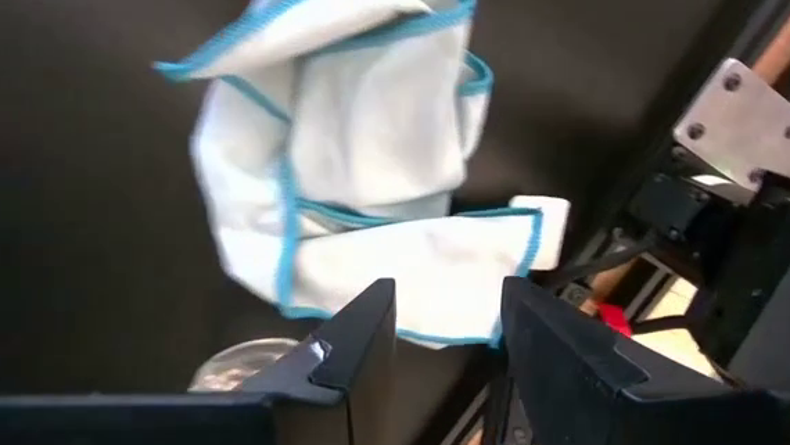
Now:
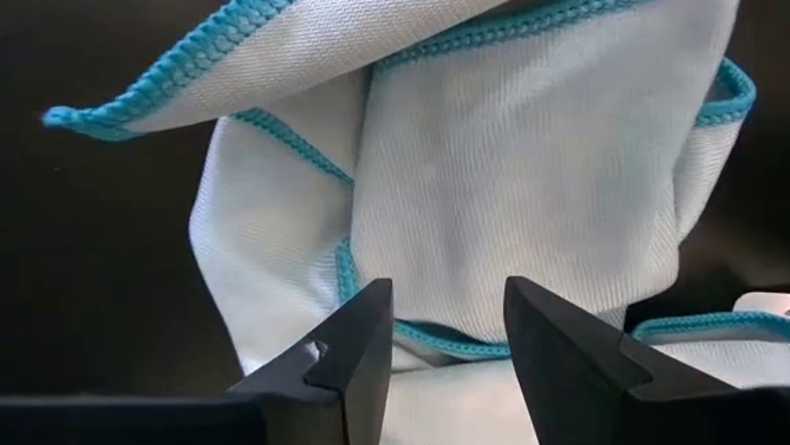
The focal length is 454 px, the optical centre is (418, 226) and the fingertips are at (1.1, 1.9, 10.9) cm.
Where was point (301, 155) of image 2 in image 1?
[261, 105]
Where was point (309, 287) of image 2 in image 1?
[265, 184]
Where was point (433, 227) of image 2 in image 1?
[336, 148]
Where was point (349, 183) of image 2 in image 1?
[289, 122]
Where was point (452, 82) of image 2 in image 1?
[343, 68]
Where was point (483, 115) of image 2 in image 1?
[359, 86]
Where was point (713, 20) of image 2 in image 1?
[453, 45]
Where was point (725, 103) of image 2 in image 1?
[477, 83]
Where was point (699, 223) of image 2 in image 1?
[478, 150]
